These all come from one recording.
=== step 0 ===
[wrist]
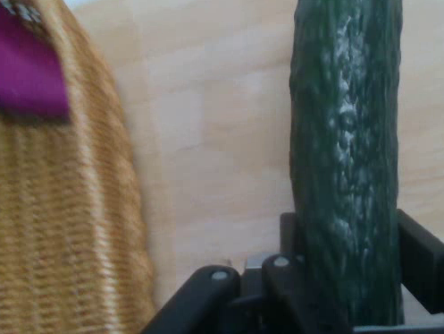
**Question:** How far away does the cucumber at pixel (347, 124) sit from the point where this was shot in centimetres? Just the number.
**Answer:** 15.6

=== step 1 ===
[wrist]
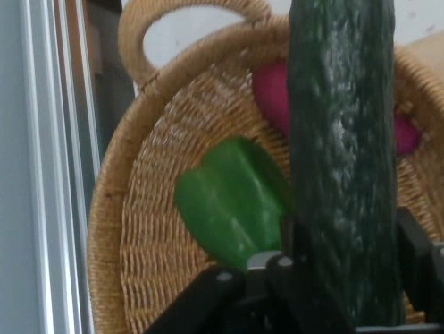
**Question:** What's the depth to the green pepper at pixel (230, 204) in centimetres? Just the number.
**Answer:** 34.0

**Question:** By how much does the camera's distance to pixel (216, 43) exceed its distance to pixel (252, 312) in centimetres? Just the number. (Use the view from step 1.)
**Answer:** 21.3

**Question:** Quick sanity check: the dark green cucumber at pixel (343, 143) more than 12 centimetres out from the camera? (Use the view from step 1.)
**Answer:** Yes.

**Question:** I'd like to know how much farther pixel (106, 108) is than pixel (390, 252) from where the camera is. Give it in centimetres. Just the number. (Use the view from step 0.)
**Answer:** 9.2

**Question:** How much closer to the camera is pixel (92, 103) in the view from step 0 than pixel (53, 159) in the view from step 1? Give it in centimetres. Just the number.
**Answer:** 28.1

